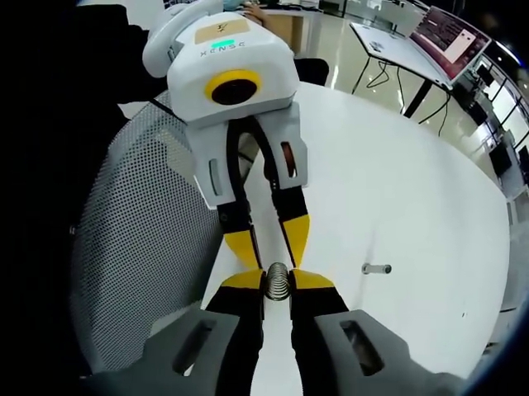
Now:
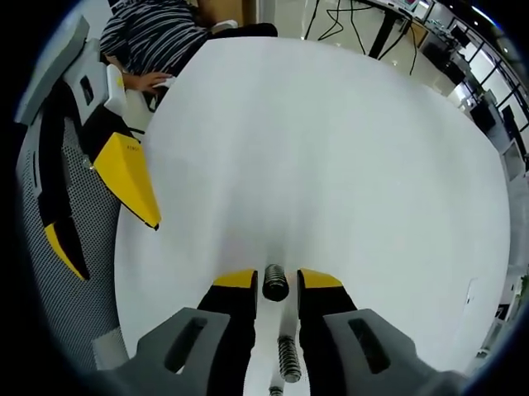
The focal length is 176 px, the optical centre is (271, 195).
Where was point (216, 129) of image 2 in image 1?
[324, 172]
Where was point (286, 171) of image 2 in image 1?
[366, 209]
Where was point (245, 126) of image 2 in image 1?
[343, 174]
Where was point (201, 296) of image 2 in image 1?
hidden
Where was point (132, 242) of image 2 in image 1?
hidden
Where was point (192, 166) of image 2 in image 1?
[309, 195]
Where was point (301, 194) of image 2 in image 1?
[373, 224]
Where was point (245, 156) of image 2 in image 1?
[344, 196]
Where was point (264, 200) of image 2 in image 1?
[354, 225]
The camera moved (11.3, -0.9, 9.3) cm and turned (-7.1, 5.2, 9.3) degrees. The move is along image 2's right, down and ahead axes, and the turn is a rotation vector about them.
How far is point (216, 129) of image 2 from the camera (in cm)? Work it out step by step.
Same point in image 1: (324, 172)
Lens distortion: too large to triangulate
Depth ≈ 18.1 cm
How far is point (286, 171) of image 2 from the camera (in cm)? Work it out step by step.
Same point in image 1: (366, 209)
Lens distortion: too large to triangulate
Depth ≈ 16.8 cm
